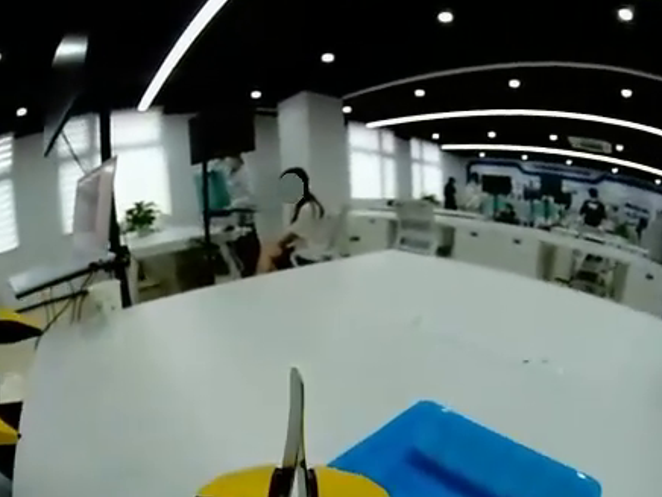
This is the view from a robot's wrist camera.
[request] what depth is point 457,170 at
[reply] 19.4 feet.
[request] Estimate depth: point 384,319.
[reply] 1.7 feet.
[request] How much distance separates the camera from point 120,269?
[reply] 2.5 feet.
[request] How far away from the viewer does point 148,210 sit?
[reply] 9.4 feet.
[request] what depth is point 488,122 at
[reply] 16.3 feet.
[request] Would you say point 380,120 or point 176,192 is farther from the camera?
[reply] Point 380,120.
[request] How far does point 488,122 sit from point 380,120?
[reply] 6.4 feet.
